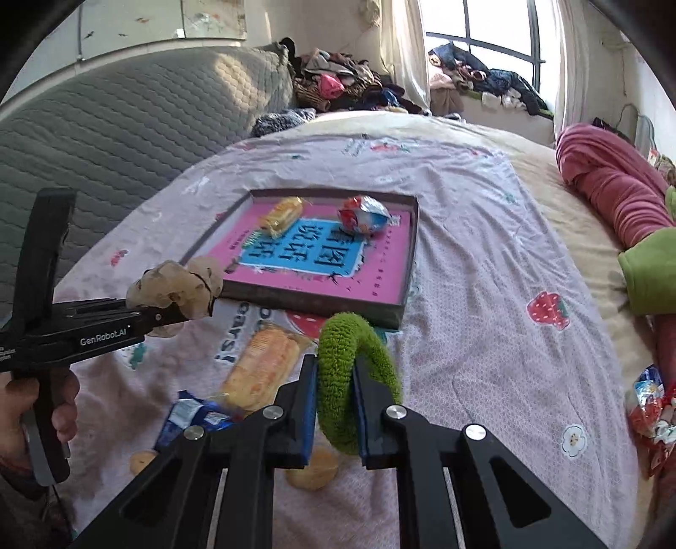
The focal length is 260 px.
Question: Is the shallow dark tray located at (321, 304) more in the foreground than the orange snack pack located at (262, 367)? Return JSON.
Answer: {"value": false}

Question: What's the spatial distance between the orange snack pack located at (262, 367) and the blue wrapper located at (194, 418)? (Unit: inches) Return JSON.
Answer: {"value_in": 2.9}

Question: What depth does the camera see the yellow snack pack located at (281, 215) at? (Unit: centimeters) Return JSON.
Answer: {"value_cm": 36.8}

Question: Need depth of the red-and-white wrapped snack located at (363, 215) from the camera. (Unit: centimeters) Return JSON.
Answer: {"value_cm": 32.5}

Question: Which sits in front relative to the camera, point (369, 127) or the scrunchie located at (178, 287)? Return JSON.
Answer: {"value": "scrunchie located at (178, 287)"}

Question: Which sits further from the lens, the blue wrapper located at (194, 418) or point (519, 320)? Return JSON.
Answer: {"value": "point (519, 320)"}

